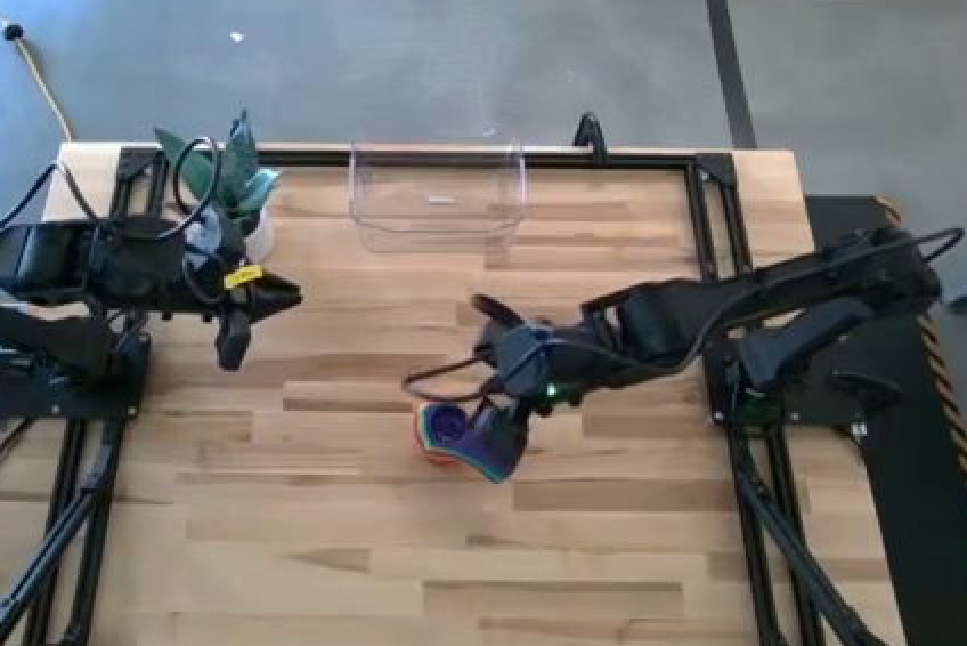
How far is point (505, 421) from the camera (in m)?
0.71
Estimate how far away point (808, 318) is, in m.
0.81
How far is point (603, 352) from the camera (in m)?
0.64
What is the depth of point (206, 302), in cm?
73.7
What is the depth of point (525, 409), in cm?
75.0
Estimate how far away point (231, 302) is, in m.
0.73
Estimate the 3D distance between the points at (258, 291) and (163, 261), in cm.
13.7
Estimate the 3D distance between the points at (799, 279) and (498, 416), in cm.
29.5
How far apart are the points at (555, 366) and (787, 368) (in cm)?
42.3
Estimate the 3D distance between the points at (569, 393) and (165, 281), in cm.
40.9
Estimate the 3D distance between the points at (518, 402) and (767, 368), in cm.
35.5
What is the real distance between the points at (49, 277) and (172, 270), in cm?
11.0
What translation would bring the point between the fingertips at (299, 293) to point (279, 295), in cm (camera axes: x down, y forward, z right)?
0.2, -3.1, -1.7
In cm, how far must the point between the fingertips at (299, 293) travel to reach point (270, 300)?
4.5
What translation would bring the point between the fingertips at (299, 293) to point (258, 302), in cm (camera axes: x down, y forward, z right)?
0.9, -3.7, -3.8
